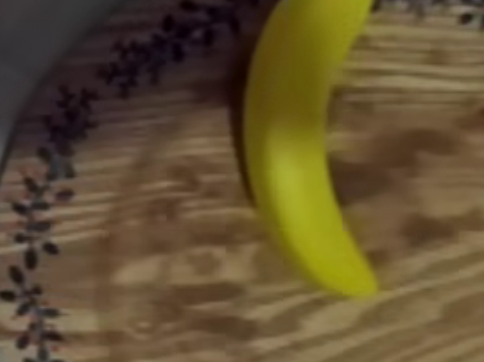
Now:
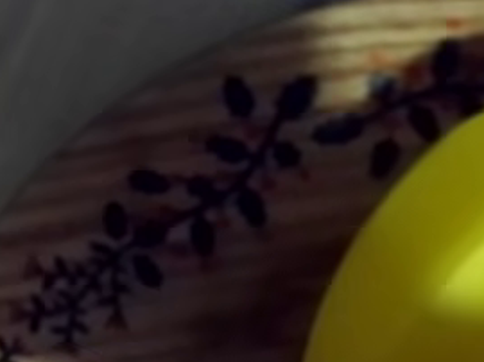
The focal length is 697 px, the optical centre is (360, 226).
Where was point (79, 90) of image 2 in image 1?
out of view
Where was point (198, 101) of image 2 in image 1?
out of view
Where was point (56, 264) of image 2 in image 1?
[129, 45]
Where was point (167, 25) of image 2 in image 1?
out of view
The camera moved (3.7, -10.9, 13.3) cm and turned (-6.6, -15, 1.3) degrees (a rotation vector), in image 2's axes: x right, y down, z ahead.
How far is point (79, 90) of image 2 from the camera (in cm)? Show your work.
Same point in image 1: out of view, so can't triangulate
Depth by eye: about 13.0 cm
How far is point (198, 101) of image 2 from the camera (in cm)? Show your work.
Same point in image 1: out of view, so can't triangulate
Depth by eye: about 12.1 cm
